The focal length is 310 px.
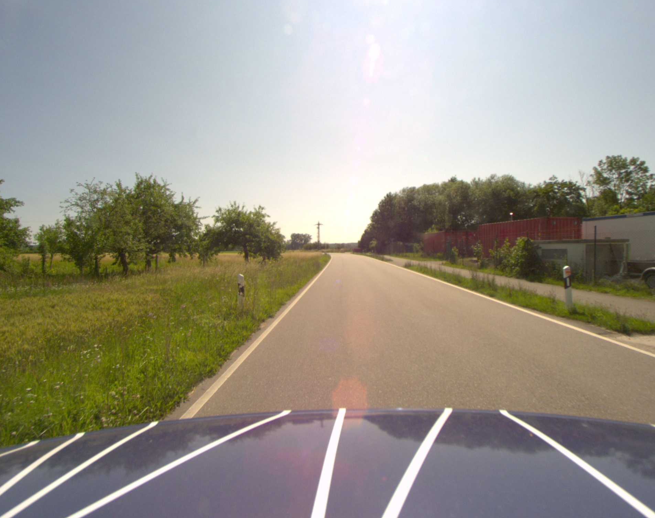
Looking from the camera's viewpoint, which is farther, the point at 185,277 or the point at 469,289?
the point at 185,277

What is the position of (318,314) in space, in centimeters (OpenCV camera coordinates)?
(-21, 143, 810)

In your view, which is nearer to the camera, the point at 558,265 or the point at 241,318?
the point at 241,318

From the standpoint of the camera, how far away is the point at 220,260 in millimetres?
29073

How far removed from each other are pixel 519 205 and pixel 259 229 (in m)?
52.4

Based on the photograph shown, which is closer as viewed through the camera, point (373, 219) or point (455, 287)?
point (455, 287)

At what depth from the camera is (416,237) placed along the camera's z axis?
64.7 m

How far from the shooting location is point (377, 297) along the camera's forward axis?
10.7 metres

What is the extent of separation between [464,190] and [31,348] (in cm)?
6796

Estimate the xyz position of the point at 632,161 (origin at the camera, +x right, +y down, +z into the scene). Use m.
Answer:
(47.10, -15.01, 45.64)

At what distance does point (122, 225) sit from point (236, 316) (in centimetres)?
1701

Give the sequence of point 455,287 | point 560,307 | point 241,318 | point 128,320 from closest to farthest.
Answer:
point 128,320, point 241,318, point 560,307, point 455,287

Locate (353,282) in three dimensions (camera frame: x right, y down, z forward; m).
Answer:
(1.34, 1.16, 15.69)

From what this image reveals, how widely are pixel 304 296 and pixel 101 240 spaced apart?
11750 millimetres

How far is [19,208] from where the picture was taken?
78.8 feet

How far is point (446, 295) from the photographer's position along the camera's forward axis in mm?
10487

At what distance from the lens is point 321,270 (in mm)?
22999

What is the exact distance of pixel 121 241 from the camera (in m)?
18.4

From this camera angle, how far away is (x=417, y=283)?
13.9 metres

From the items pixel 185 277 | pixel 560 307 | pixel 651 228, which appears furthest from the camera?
pixel 651 228

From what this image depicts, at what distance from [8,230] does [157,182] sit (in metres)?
10.5

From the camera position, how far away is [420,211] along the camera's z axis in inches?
2592

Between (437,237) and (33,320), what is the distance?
1302 inches
